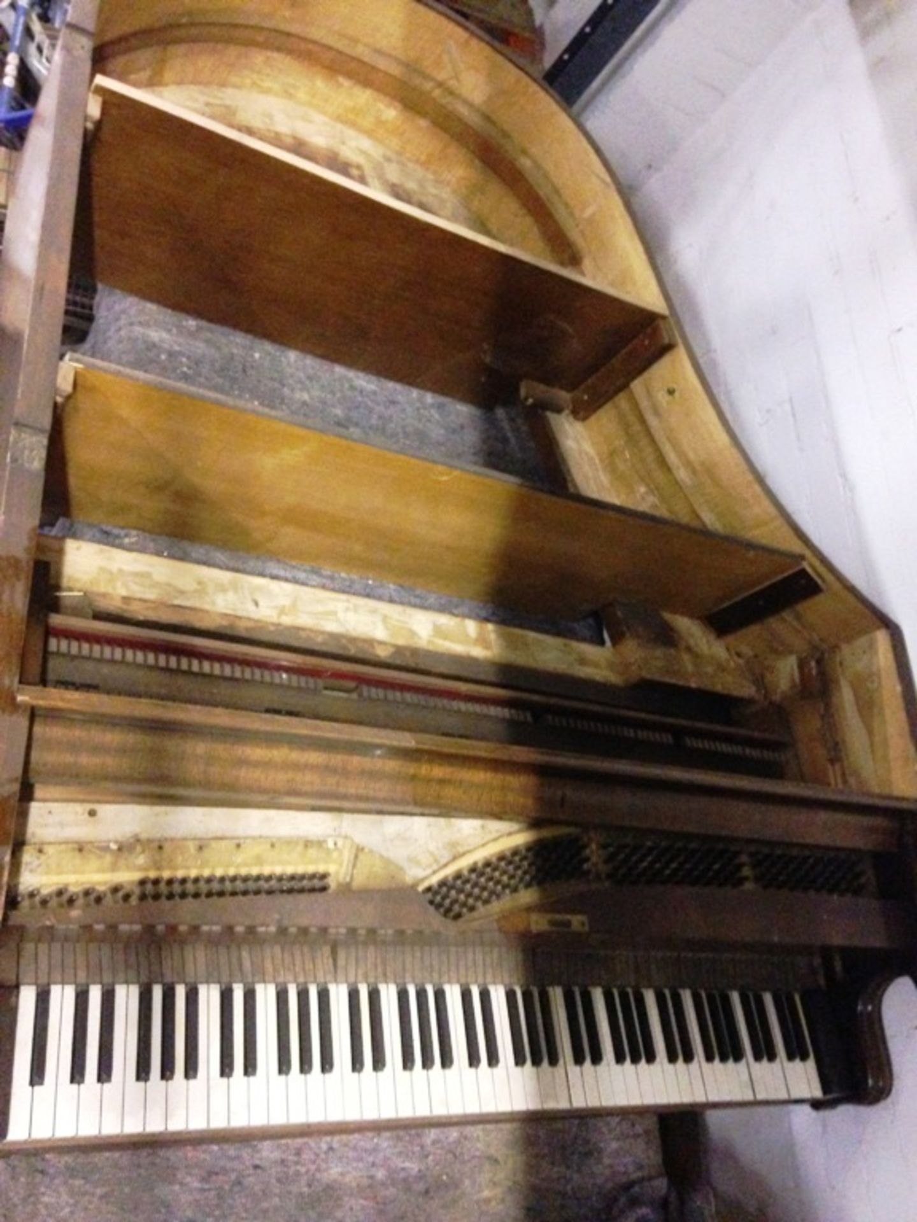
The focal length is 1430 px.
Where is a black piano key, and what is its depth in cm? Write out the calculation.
Position in the image: (79, 1037)
Edges: (77, 1085), (82, 986)
Size in pixels = √((82 - 77)² + (1085 - 986)²) = 99 px
Physical size ≈ 9.6 cm
Distance from the camera = focal length × physical size / size in pixels = 1430 × 9.6 / 99 = 138.7 cm
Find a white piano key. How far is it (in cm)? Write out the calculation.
Position in the image: (22, 1067)
Edges: (17, 1140), (27, 985)
Size in pixels = √((27 - 17)² + (1140 - 985)²) = 155 px
Physical size ≈ 14.8 cm
Distance from the camera = focal length × physical size / size in pixels = 1430 × 14.8 / 155 = 136.5 cm
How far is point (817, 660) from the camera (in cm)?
207.5
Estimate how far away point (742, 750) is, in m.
2.01
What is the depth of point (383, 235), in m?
1.91
